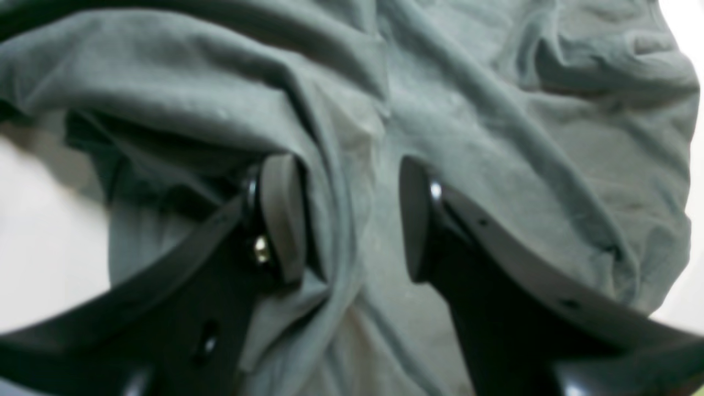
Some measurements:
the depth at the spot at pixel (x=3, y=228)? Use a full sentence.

Seen from the camera, the spot at pixel (x=3, y=228) lies at a depth of 148 mm.

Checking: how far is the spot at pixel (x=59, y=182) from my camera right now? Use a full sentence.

From the viewpoint of this photo, the spot at pixel (x=59, y=182) is 153 mm away.

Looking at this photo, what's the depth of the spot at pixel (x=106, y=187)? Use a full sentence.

The picture puts the spot at pixel (x=106, y=187) at a depth of 148 mm.

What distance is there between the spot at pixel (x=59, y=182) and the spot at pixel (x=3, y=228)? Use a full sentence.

A straight line from the spot at pixel (x=59, y=182) to the spot at pixel (x=3, y=228) would be 34 mm long.

